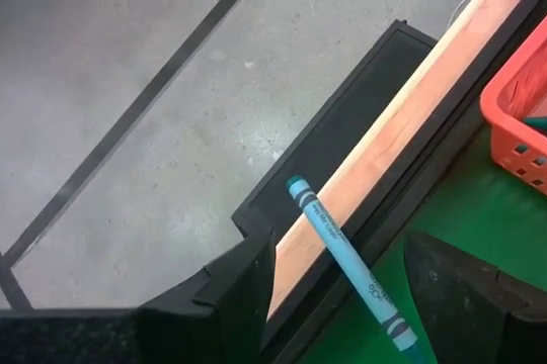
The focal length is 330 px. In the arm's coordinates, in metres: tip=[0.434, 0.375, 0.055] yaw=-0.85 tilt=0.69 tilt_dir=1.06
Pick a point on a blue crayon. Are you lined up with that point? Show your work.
Blue crayon: at (348, 267)
Where the gripper would land if lowered straight down: (352, 249)
Error right in the image ≈ -0.002 m
Error up in the image ≈ -0.008 m
Image right, in the arm's axes = (cos(yaw), sin(yaw)) = (cos(-0.85), sin(-0.85)) = (0.660, -0.751)
Image up, in the arm's axes = (-sin(yaw), cos(yaw)) = (0.751, 0.660)
Move = error right * image right + error up * image up = -0.002 * (0.660, -0.751) + (-0.008) * (0.751, 0.660) = (-0.007, -0.004) m
Target = tip + move = (0.434, 0.375) + (-0.007, -0.004) = (0.427, 0.371) m
Distance to move = sqrt((-0.007)^2 + (-0.004)^2) = 0.008 m
Lined up (within 0.02 m)? 0.008 < 0.02, so yes
